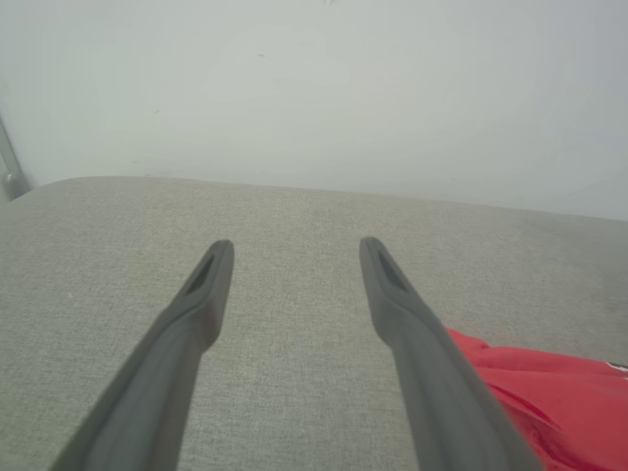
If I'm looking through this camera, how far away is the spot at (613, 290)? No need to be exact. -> 13 in
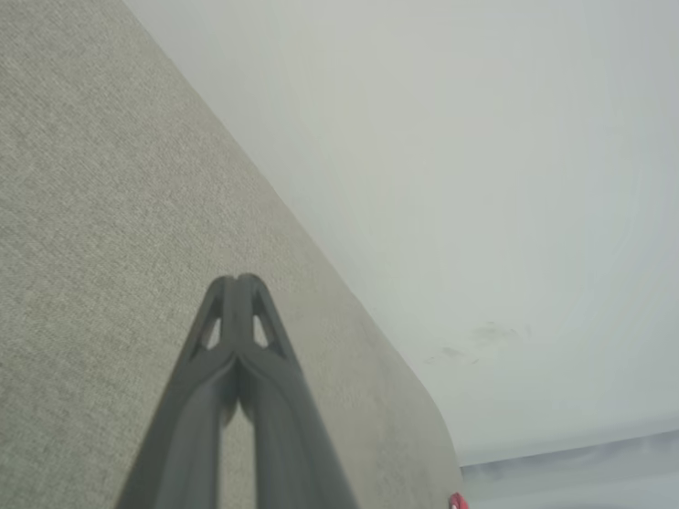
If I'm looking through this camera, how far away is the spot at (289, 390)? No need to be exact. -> 3 in
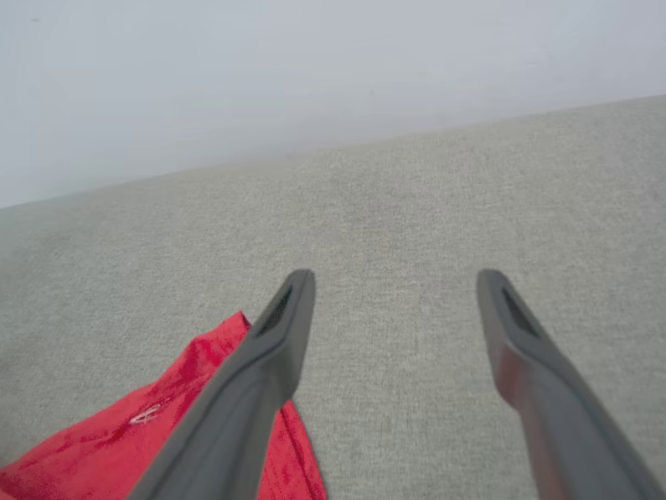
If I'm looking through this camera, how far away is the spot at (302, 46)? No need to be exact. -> 21 in
